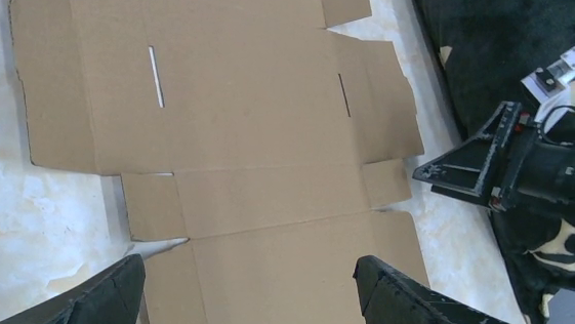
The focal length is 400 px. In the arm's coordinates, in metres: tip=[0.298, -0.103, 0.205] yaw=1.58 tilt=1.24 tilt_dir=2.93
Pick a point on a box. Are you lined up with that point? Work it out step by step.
Box: pixel (257, 129)
Going straight down, the gripper lands at: (120, 304)
Error right in the picture ≈ 0.122 m
Error up in the picture ≈ 0.185 m
Picture right, in the arm's axes = (cos(yaw), sin(yaw)) = (cos(1.58), sin(1.58)) = (-0.009, 1.000)
Picture up, in the arm's axes = (-sin(yaw), cos(yaw)) = (-1.000, -0.009)
Move = error right · picture right + error up · picture up = 0.122 · (-0.009, 1.000) + 0.185 · (-1.000, -0.009) = (-0.186, 0.120) m
New position = tip + move = (0.298, -0.103) + (-0.186, 0.120) = (0.112, 0.017) m
Length of the move = √((-0.186)² + 0.120²) = 0.221 m
Lined up (within 0.02 m)? 0.221 ≥ 0.02, so no
